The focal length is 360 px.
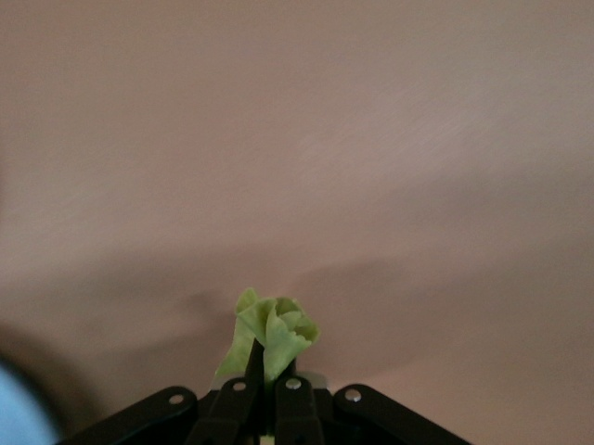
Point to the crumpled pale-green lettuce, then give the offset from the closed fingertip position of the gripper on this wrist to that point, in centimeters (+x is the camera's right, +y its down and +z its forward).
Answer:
(272, 333), offset (0.0, -1.7, -2.3)

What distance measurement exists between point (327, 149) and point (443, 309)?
13.2cm

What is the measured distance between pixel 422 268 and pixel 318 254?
0.070 meters

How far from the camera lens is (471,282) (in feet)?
0.790

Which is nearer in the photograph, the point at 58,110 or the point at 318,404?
the point at 318,404

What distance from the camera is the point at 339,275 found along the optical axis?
0.237 meters

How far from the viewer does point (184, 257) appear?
23.2 cm

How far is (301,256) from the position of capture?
0.772 feet

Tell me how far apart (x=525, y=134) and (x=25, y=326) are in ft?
1.154

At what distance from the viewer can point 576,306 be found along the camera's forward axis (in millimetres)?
245

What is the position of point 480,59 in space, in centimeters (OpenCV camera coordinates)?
(12.0, -10.9, 23.5)

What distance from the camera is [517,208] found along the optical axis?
0.788 feet

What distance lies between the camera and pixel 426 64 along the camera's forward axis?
0.234m

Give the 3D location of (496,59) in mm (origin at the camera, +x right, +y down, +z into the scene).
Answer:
(130, -109, 235)

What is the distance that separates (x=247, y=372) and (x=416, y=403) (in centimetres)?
16.6

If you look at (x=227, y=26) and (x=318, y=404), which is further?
(x=227, y=26)

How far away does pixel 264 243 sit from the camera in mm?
234
